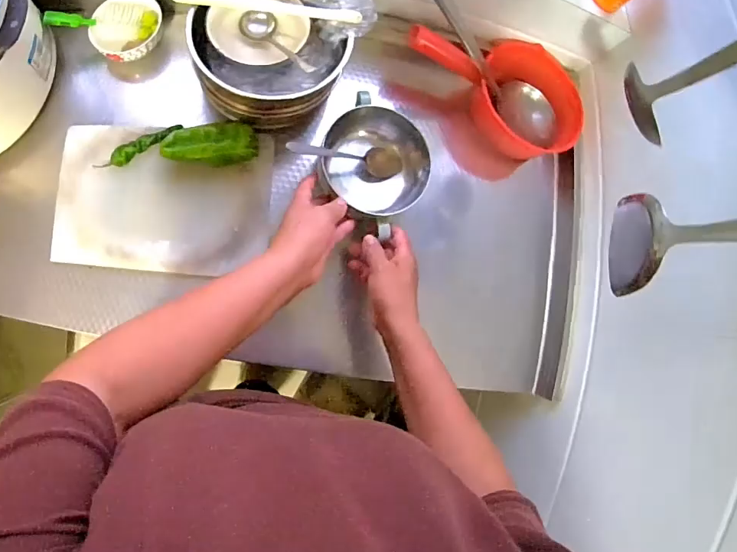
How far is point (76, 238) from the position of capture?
52.9 cm

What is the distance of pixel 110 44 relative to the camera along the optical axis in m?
0.53

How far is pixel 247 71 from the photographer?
52.6 cm

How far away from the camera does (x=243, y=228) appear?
59.5cm

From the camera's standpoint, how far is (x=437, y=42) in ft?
1.86

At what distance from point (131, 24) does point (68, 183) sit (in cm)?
24.6

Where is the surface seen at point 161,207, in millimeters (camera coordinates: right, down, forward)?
(-260, -88, 553)

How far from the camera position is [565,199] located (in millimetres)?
686

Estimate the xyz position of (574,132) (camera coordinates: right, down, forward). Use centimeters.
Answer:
(31.3, -20.0, 62.3)

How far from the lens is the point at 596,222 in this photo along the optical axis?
64.2 cm

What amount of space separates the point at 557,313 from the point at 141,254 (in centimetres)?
60.5

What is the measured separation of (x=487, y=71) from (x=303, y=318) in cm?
47.9

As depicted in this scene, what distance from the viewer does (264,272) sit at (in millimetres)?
419

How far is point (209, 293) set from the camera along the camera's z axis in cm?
38.3

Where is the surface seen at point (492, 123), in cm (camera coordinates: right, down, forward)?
(20.2, -22.9, 69.2)

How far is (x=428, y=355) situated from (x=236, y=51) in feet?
1.41
